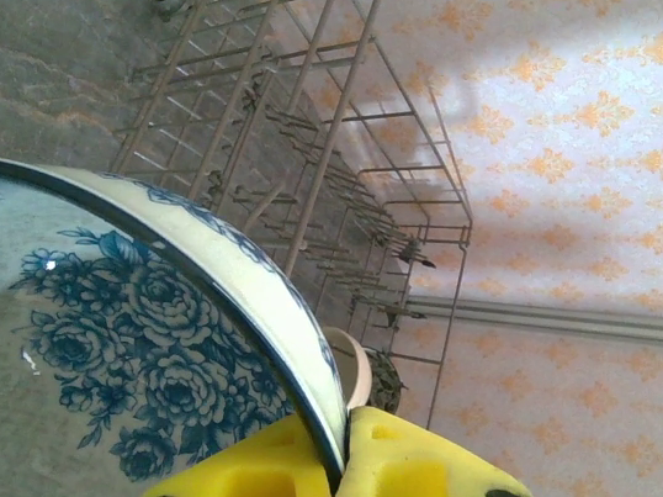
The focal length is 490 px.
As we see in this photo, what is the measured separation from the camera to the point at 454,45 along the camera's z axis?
526 mm

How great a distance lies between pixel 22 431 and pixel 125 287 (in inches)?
2.01

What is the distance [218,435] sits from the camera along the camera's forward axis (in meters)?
0.13

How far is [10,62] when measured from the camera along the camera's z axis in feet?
1.13

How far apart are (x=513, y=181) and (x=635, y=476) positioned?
0.46 metres

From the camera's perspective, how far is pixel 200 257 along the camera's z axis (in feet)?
0.24

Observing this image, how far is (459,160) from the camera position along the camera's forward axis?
2.158ft

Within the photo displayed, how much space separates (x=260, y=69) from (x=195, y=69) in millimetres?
97

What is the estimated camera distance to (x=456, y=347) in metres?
0.91

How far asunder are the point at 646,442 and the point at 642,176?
39.8cm

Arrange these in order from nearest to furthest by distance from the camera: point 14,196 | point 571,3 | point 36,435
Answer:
1. point 14,196
2. point 36,435
3. point 571,3

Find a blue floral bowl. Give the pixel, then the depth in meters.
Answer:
(100,370), 0.134 meters

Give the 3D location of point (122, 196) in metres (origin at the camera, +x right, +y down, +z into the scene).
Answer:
(-0.031, -0.008, 0.073)

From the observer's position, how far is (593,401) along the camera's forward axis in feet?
2.47

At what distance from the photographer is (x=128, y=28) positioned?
422mm

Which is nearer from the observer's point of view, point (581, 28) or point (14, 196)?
point (14, 196)

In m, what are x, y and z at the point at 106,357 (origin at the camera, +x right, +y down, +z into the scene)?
(-0.062, 0.030, 0.133)

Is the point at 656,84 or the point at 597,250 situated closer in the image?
the point at 656,84
